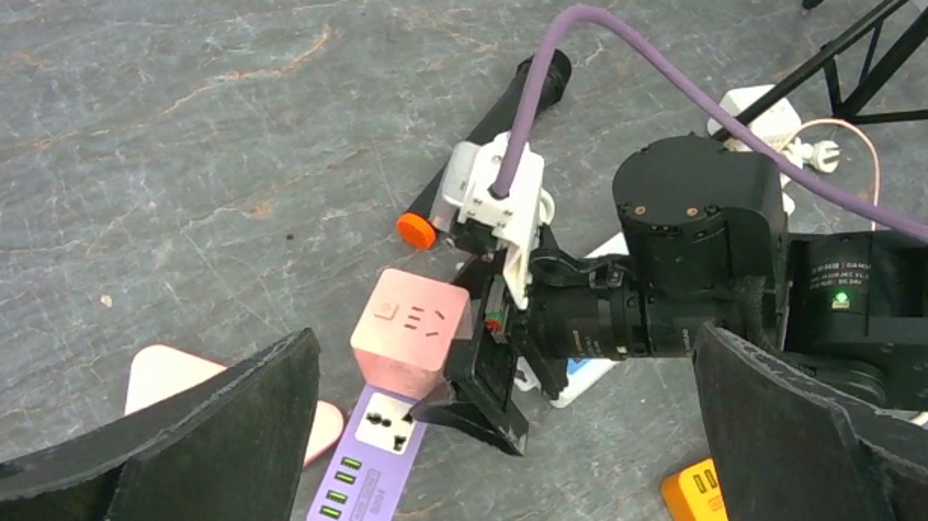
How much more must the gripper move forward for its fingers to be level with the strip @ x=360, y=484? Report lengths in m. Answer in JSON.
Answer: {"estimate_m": 0.072}
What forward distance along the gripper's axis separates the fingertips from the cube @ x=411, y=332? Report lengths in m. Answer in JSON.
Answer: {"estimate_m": 0.140}
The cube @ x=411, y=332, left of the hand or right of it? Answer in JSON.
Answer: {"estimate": "left"}
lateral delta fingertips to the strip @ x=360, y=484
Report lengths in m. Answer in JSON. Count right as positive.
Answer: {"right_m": -0.095}
